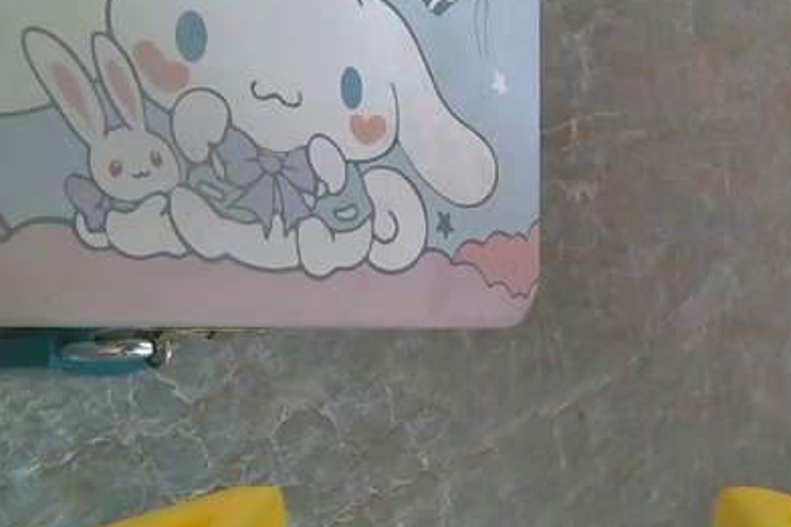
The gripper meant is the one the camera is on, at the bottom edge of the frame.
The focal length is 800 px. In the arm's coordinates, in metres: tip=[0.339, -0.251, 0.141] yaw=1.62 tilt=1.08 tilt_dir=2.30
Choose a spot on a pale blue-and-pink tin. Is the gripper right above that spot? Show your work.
Pale blue-and-pink tin: pixel (196, 47)
Spot straight below the gripper: (5, 448)
Gap right in the image ≈ -0.008 m (measured parallel to the ground, though from here the point appears right of the landing spot)
Gap up in the image ≈ 0.068 m
Image right, in the arm's axes = (cos(yaw), sin(yaw)) = (cos(1.62), sin(1.62)) = (-0.049, 0.999)
Image up, in the arm's axes = (-sin(yaw), cos(yaw)) = (-0.999, -0.049)
Move = gap right × image right + gap up × image up = -0.008 × (-0.049, 0.999) + 0.068 × (-0.999, -0.049) = (-0.068, -0.011) m
Goal = tip + move = (0.339, -0.251) + (-0.068, -0.011) = (0.271, -0.262) m
Distance to move = √((-0.068)² + (-0.011)²) = 0.069 m
Lined up (within 0.02 m)? 0.069 ≥ 0.02, so no
